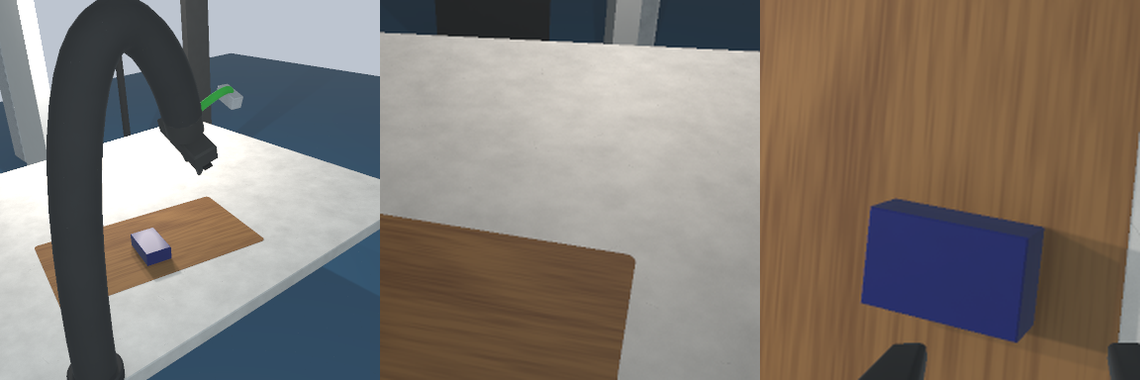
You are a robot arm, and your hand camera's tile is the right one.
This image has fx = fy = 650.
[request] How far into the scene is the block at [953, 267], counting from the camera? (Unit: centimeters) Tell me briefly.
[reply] The depth is 37.3cm.
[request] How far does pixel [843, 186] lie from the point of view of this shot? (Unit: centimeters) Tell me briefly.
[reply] I'd estimate 43.4cm.
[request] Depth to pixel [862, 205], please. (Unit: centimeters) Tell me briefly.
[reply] 43.0cm.
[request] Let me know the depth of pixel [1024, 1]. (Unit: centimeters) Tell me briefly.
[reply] About 36.4cm.
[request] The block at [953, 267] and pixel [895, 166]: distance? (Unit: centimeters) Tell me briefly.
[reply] Roughly 8.1cm.
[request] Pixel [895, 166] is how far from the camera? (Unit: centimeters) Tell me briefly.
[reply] 41.5cm from the camera.
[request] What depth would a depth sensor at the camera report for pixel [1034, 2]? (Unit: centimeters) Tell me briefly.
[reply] Around 36.1cm.
